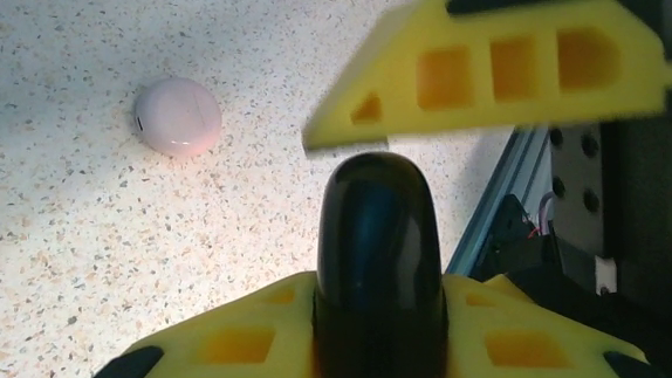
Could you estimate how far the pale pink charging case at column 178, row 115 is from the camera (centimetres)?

Looks like 26.6 centimetres.

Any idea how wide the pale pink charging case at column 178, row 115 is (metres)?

Best guess: 0.048 metres.

